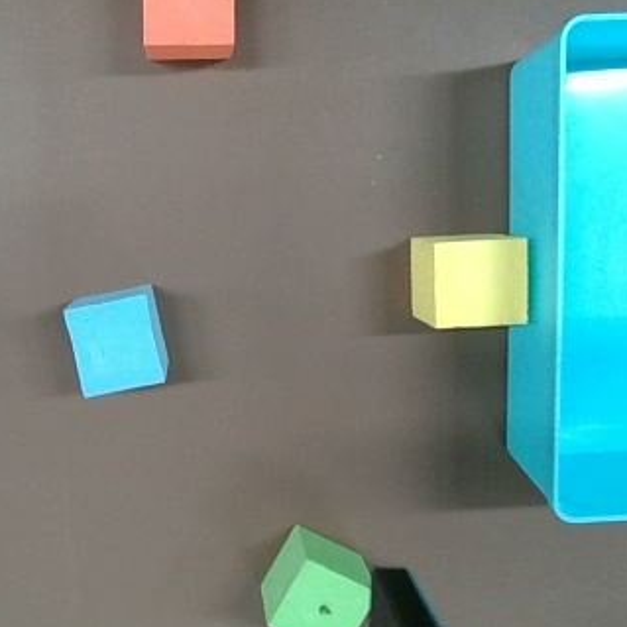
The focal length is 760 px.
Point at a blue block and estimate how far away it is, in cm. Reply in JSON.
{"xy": [113, 329], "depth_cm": 51.8}
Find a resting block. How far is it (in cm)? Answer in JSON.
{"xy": [319, 584], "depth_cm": 54.5}
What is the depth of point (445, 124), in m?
0.558
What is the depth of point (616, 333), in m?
0.579
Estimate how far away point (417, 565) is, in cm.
60.7
